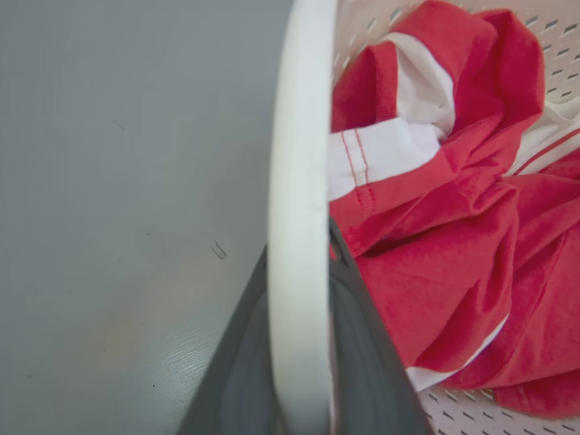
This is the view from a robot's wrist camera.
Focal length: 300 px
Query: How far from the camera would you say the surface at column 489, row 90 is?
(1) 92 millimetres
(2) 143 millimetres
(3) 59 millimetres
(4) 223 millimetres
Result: 2
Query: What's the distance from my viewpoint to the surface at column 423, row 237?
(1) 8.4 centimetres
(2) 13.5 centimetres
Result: 2
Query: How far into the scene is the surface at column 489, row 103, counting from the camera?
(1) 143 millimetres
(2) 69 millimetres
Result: 1
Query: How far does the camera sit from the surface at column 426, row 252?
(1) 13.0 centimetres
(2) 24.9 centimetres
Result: 1
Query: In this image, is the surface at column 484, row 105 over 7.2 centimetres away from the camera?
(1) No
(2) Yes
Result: 2
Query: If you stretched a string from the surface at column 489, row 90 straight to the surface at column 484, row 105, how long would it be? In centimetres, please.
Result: 0.8 centimetres.
